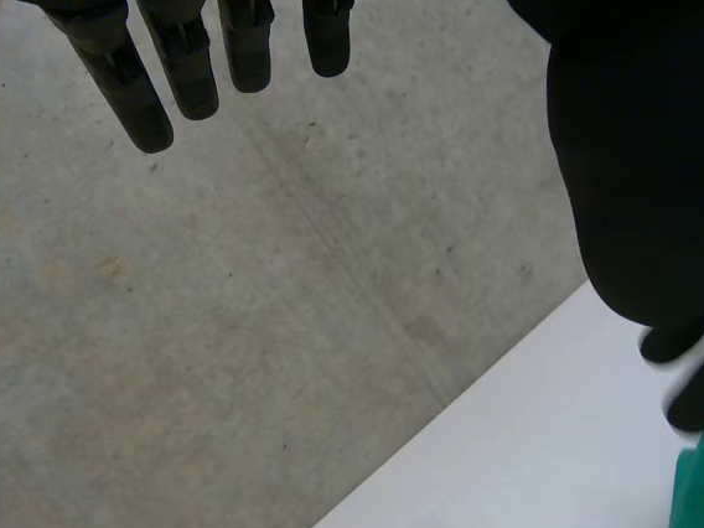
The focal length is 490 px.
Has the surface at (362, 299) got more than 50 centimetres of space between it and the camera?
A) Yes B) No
A

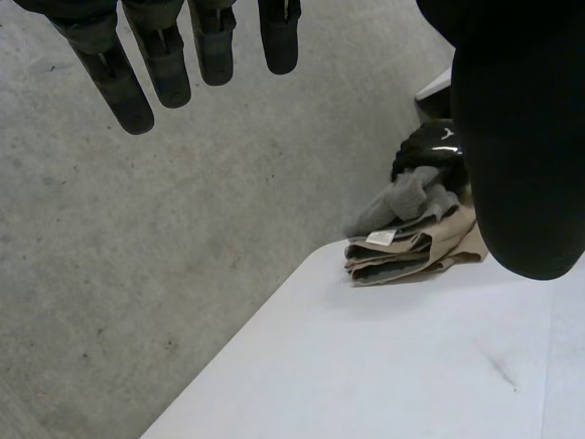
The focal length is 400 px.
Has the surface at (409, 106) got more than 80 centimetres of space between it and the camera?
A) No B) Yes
B

